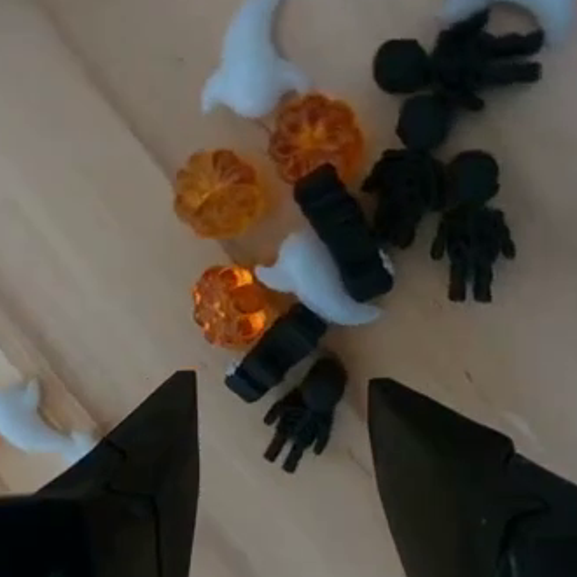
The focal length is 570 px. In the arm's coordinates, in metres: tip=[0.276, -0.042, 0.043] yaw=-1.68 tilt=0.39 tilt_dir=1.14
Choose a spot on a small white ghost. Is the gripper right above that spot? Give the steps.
Small white ghost: pixel (254, 76)
Going straight down, the gripper lands at: (368, 339)
Offset right in the image ≈ -0.026 m
Offset up in the image ≈ 0.067 m
Image right, in the arm's axes = (cos(yaw), sin(yaw)) = (cos(-1.68), sin(-1.68)) = (-0.109, -0.994)
Image up, in the arm's axes = (-sin(yaw), cos(yaw)) = (0.994, -0.109)
Move = offset right · image right + offset up · image up = -0.026 · (-0.109, -0.994) + 0.067 · (0.994, -0.109) = (0.069, 0.019) m
New position = tip + move = (0.276, -0.042) + (0.069, 0.019) = (0.345, -0.023) m
Distance to move = √(0.069² + 0.019²) = 0.072 m
Lined up (within 0.02 m)? 0.072 ≥ 0.02, so no
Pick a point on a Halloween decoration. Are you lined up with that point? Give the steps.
Halloween decoration: pixel (301, 415)
Going straight down, the gripper lands at: (368, 339)
Offset right in the image ≈ -0.016 m
Offset up in the image ≈ -0.020 m
Image right, in the arm's axes = (cos(yaw), sin(yaw)) = (cos(-1.68), sin(-1.68)) = (-0.109, -0.994)
Image up, in the arm's axes = (-sin(yaw), cos(yaw)) = (0.994, -0.109)
Move = offset right · image right + offset up · image up = -0.016 · (-0.109, -0.994) + (-0.020) · (0.994, -0.109) = (-0.018, 0.018) m
New position = tip + move = (0.276, -0.042) + (-0.018, 0.018) = (0.258, -0.024) m
Distance to move = √((-0.018)² + 0.018²) = 0.025 m
Lined up (within 0.02 m)? 0.025 ≥ 0.02, so no
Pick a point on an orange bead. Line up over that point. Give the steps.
Orange bead: pixel (317, 137)
Going straight down, the gripper lands at: (368, 339)
Offset right in the image ≈ -0.012 m
Offset up in the image ≈ 0.052 m
Image right, in the arm's axes = (cos(yaw), sin(yaw)) = (cos(-1.68), sin(-1.68)) = (-0.109, -0.994)
Image up, in the arm's axes = (-sin(yaw), cos(yaw)) = (0.994, -0.109)
Move = offset right · image right + offset up · image up = -0.012 · (-0.109, -0.994) + 0.052 · (0.994, -0.109) = (0.053, 0.006) m
New position = tip + move = (0.276, -0.042) + (0.053, 0.006) = (0.329, -0.036) m
Distance to move = √(0.053² + 0.006²) = 0.053 m
Lined up before the move (within 0.02 m)? 0.053 ≥ 0.02, so no
